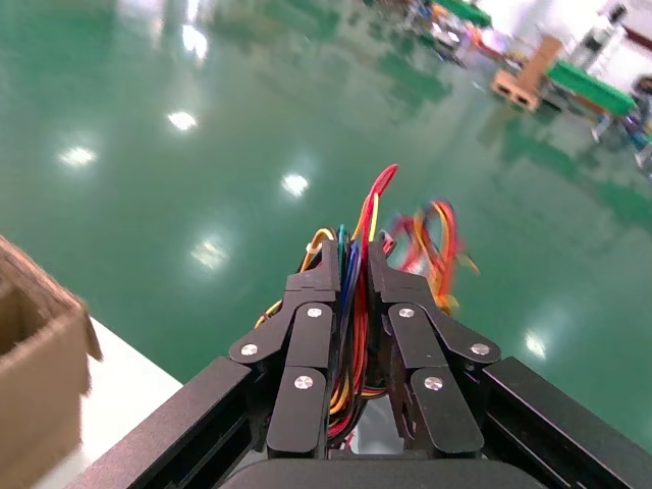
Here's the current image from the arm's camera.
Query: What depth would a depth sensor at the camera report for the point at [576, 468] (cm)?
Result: 7.7 cm
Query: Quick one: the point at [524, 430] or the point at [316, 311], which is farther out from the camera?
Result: The point at [316, 311]
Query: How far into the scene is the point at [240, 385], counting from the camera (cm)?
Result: 9.0 cm
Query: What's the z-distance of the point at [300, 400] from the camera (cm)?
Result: 8.3 cm
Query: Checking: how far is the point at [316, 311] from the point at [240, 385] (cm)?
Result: 2.9 cm
